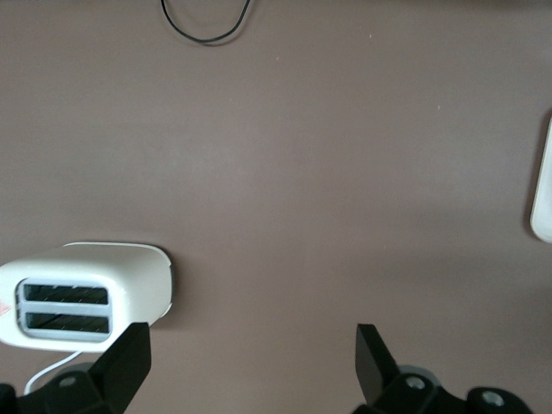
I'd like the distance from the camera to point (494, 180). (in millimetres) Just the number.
567

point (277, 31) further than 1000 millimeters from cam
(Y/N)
N

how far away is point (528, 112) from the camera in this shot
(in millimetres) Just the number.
556

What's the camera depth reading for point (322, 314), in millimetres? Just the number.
609

